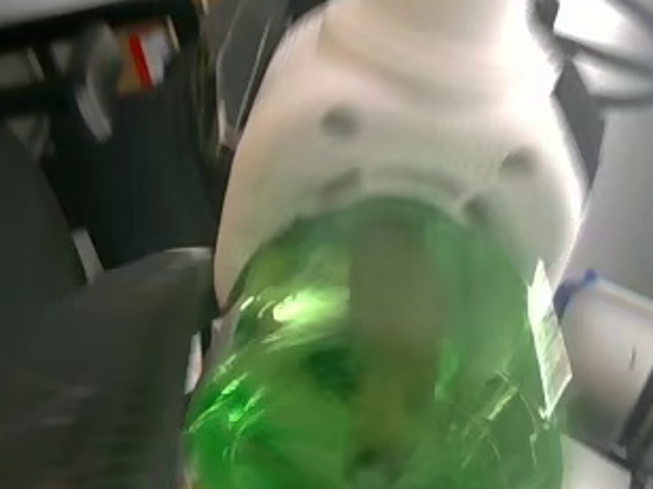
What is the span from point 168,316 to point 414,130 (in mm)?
39

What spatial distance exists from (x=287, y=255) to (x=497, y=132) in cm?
3.1

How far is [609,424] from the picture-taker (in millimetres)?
320

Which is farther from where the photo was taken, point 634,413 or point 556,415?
point 634,413

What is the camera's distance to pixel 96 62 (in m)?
1.049

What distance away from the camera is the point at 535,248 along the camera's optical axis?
0.370 ft

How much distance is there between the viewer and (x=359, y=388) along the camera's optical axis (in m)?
0.093

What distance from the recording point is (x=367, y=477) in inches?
3.69

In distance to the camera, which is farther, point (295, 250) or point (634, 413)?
point (634, 413)

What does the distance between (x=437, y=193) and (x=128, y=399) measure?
5.0 cm

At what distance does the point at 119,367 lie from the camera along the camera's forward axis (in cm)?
8.2

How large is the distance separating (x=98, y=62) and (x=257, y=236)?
101.2 cm

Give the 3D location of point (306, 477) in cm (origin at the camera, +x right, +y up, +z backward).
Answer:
(-0.2, -2.6, -9.4)

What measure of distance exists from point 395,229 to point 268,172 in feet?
0.064

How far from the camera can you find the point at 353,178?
10.9 centimetres

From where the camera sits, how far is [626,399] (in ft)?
1.035

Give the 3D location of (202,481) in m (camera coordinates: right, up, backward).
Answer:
(-0.013, -0.025, -0.092)

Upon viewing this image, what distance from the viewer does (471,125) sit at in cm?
10.7

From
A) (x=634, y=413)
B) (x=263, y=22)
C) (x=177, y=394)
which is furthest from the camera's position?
(x=634, y=413)

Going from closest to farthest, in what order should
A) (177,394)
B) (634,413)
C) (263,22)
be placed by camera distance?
(177,394) → (263,22) → (634,413)

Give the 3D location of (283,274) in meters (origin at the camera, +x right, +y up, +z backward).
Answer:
(-0.005, -0.003, -0.101)

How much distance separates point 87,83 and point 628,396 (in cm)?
85.1
